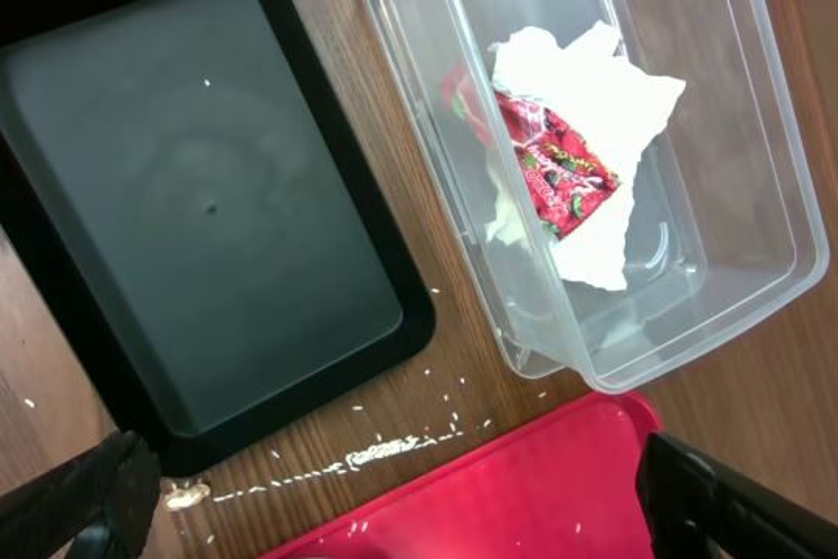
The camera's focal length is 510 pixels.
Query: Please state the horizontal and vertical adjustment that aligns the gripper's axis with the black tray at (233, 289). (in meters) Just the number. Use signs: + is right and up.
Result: (-0.103, -0.072)
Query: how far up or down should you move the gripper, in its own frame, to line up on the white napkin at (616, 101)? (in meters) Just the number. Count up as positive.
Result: 0.032
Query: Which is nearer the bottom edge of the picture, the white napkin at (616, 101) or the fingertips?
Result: the fingertips
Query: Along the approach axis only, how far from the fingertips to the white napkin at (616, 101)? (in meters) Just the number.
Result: 0.287
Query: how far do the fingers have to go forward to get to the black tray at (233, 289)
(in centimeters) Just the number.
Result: 21.0
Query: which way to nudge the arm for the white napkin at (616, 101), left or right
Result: right
